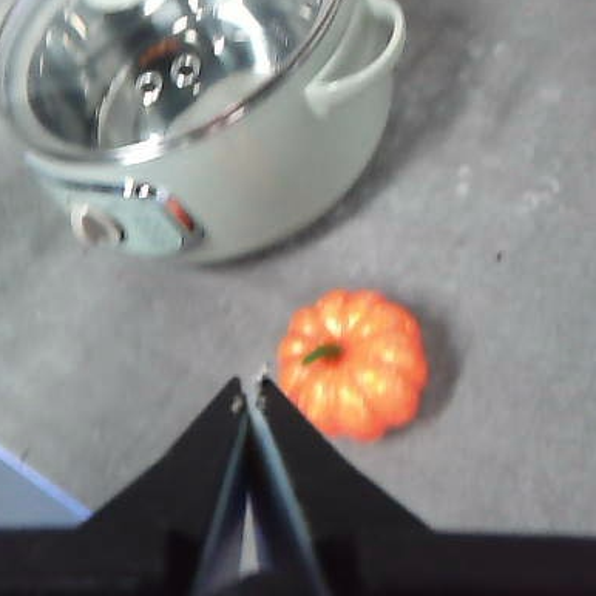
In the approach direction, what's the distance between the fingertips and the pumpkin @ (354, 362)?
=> Approx. 8.0in
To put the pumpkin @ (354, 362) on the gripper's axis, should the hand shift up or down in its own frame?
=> Down
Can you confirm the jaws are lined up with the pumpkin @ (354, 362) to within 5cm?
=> No
